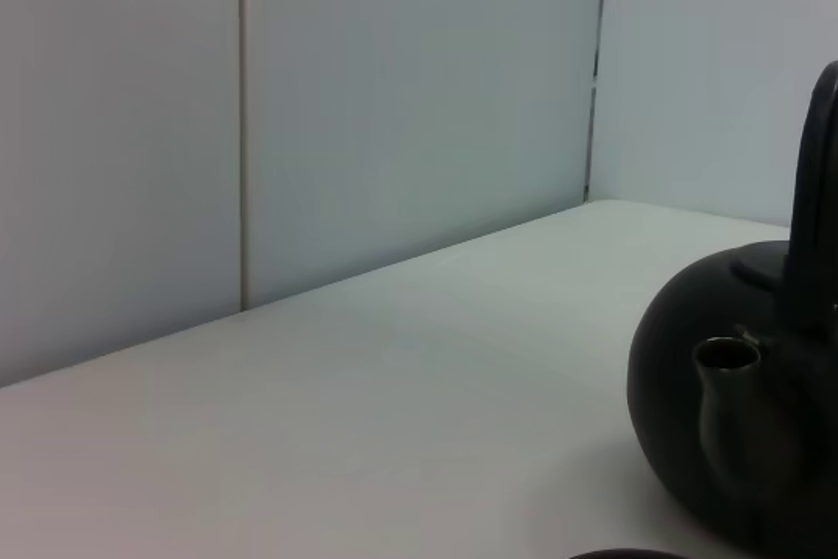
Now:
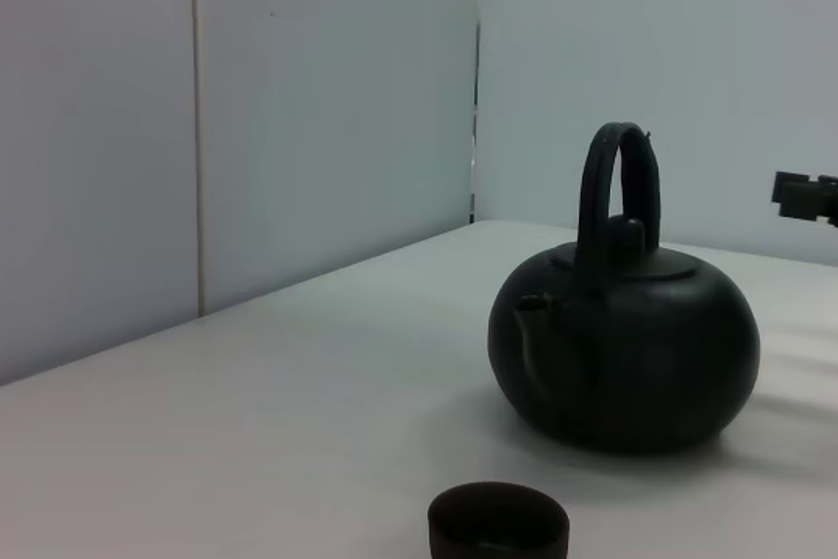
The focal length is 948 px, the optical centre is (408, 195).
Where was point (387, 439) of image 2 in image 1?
[472, 528]
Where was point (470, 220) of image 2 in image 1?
[584, 200]
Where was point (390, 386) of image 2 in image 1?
[479, 434]
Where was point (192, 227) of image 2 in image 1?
[229, 198]
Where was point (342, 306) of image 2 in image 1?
[420, 307]
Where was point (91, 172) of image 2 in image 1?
[88, 120]
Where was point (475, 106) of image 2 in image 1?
[595, 61]
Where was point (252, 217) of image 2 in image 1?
[309, 188]
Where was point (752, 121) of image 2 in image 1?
out of view
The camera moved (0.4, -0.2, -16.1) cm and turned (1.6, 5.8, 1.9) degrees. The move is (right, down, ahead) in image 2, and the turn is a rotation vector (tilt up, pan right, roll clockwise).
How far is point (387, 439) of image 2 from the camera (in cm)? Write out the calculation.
In image 1: (472, 528)
Lens distortion: small
Without the rotation = (472, 528) rotated by (-1.6, -5.8, -1.9) degrees = (388, 557)
Disparity in y = 557 - 439 = 118 px
Pixels from centre = 557 - 195 = 362 px
Depth = (focal length * move down - pixels from centre * move ahead) / disparity = (948 * (-0.2) - 362 * (-16.1)) / 118 = (-189.6 - (-5828.2)) / 118 = 5638.6 / 118 = 47.8 cm
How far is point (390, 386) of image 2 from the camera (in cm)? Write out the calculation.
In image 1: (479, 434)
Lens distortion: small
Without the rotation = (479, 434) rotated by (-1.6, -5.8, -1.9) degrees = (391, 461)
Disparity in y = 461 - 386 = 75 px
Pixels from centre = 461 - 195 = 266 px
Depth = (focal length * move down - pixels from centre * move ahead) / disparity = (948 * (-0.2) - 266 * (-16.1)) / 75 = (-189.6 - (-4282.6)) / 75 = 4093 / 75 = 54.6 cm
